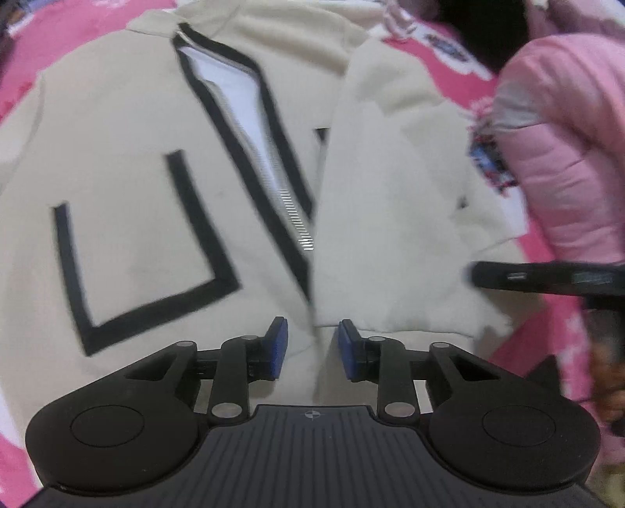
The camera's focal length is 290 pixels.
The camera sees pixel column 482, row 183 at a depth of 28.8 cm.
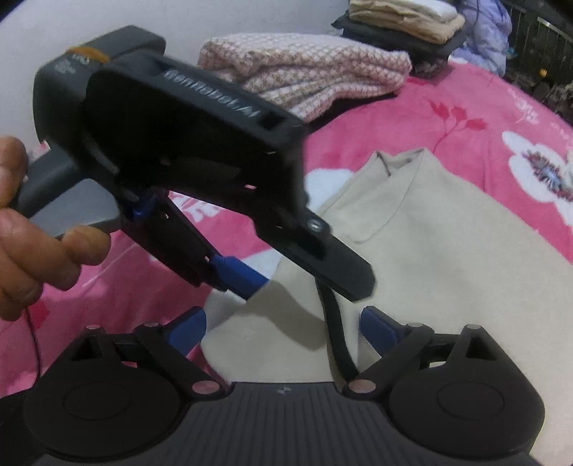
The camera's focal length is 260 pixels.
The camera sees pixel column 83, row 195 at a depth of 8.9 cm.
